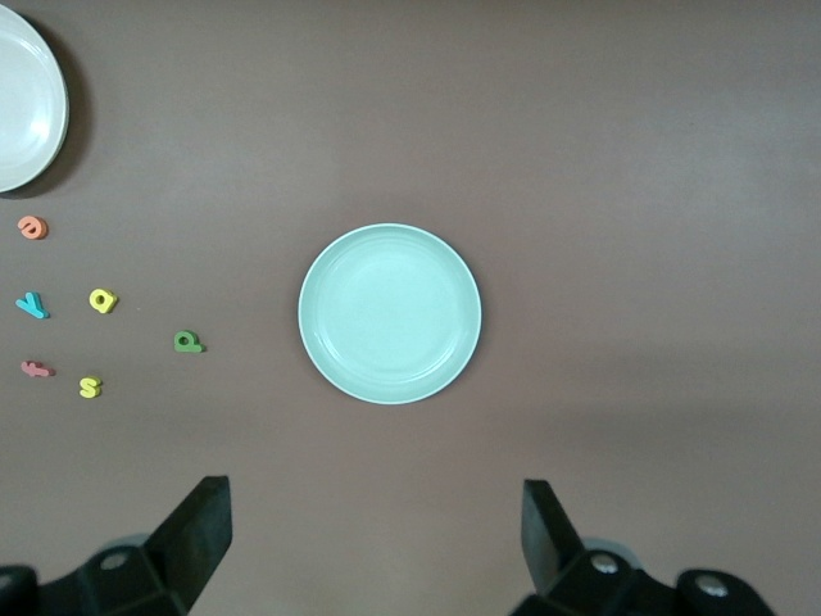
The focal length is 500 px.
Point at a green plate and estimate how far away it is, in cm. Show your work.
Location: (389, 298)
Opposite edges: (299, 313), (480, 313)
Span in the image = 480 - 299 = 181 px
Physical span ~ 19.7 cm
Distance = focal length * physical span / span in the image = 500 * 19.7 / 181 = 54.4 cm
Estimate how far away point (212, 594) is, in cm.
62.4
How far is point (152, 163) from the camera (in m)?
0.550
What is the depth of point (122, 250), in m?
0.566
